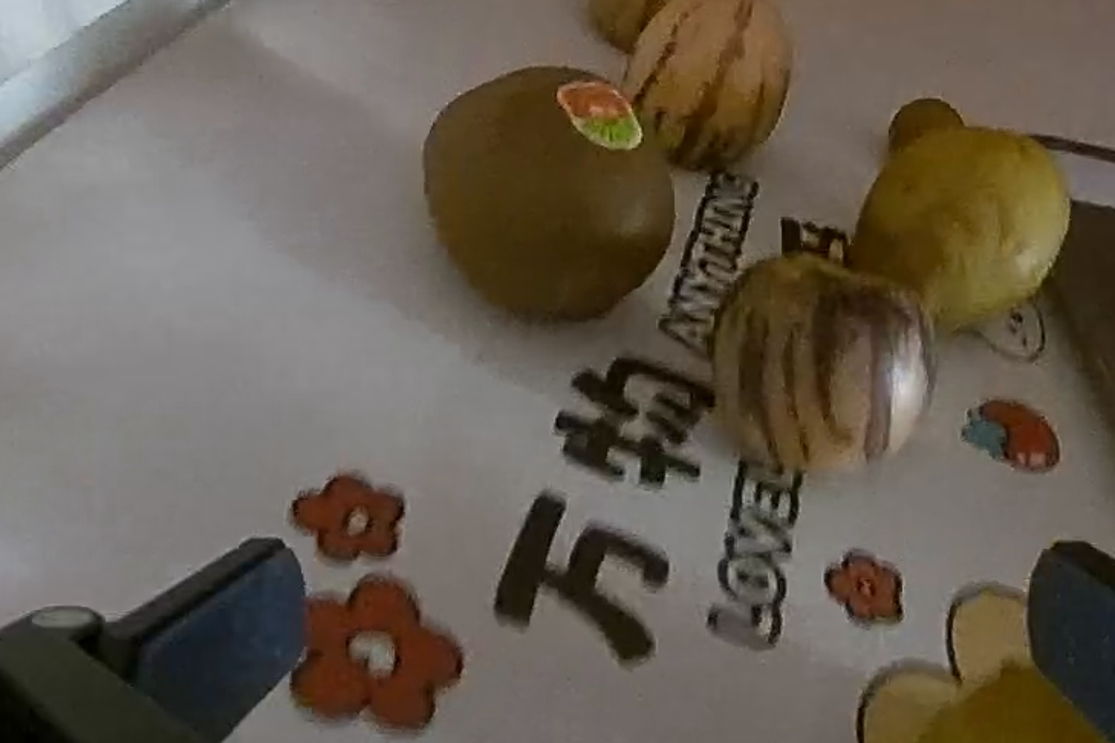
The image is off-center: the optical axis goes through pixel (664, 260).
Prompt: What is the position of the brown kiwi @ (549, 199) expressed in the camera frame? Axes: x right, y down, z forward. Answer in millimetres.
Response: -25, -17, 248

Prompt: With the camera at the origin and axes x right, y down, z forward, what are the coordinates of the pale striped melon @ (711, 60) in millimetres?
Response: 14, -61, 321

